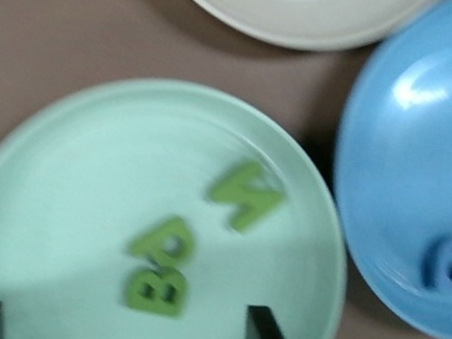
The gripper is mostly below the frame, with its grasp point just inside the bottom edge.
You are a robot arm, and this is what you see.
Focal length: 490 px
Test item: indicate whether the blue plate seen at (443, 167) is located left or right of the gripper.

right

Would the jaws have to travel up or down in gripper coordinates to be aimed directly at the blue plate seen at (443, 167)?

up

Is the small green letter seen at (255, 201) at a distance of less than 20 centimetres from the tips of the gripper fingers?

yes

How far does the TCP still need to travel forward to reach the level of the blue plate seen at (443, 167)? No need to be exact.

12 centimetres

